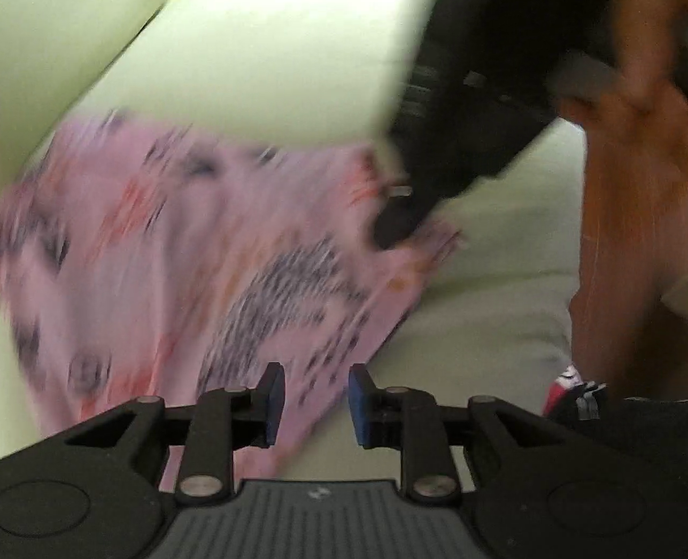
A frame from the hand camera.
Q1. What is the depth value of the point at (259, 122)? I need it in m.
A1. The distance between the camera and the point at (259, 122) comes out to 0.293 m.

Q2. Estimate the distance between the camera and the point at (557, 248). I need it in m.
A2. From the viewpoint of this photo, the point at (557, 248) is 0.236 m away.

Q3. Which object, the point at (437, 377) or the point at (322, 21), has more distance to the camera?
A3. Of the point at (437, 377) and the point at (322, 21), the one farther from the camera is the point at (322, 21).

Q4. Compare the depth of the point at (302, 34) and the point at (354, 454). Which is farther?
A4. When the point at (302, 34) and the point at (354, 454) are compared by camera distance, the farther is the point at (302, 34).

